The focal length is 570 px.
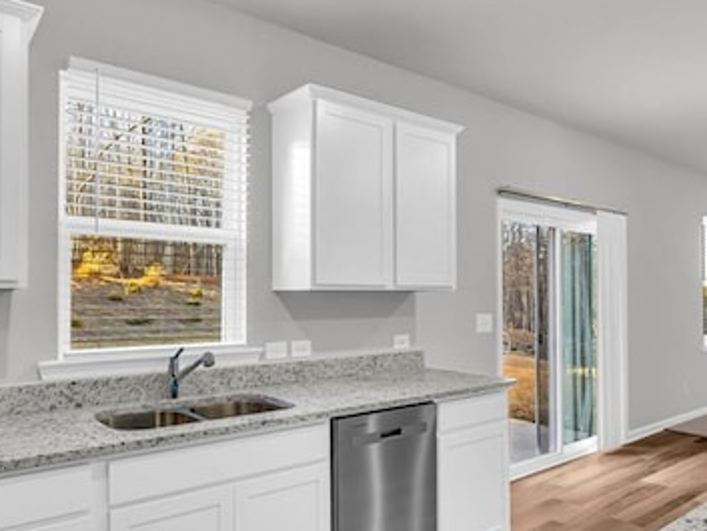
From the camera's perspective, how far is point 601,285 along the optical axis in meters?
5.52

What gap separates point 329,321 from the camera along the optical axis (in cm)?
321

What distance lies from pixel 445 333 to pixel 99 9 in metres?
2.79

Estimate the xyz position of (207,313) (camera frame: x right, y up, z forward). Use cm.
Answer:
(-73, -24, 275)

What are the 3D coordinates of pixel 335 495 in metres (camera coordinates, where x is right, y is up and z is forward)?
(-0.09, -0.95, 2.34)

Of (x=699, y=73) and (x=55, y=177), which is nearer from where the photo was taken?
(x=55, y=177)

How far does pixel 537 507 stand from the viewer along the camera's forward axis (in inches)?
156

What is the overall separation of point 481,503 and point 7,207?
2652 mm

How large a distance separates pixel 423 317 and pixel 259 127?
164cm

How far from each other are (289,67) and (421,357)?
190 centimetres

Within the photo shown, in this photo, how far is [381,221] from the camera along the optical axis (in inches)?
123

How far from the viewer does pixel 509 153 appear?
4532 mm

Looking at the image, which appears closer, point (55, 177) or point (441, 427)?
point (55, 177)

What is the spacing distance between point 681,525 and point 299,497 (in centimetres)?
135

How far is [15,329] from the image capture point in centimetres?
206

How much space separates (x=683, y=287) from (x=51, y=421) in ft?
22.3

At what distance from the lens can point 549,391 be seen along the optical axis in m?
4.95

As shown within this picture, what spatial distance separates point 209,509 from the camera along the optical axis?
192 centimetres

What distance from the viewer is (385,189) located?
3.14 m

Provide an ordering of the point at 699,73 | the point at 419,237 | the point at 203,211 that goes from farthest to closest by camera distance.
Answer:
the point at 699,73
the point at 419,237
the point at 203,211

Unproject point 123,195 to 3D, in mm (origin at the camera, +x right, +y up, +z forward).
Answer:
(-1039, 314, 2455)

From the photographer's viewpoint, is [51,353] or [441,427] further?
[441,427]

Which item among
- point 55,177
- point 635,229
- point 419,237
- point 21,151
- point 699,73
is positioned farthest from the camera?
point 635,229
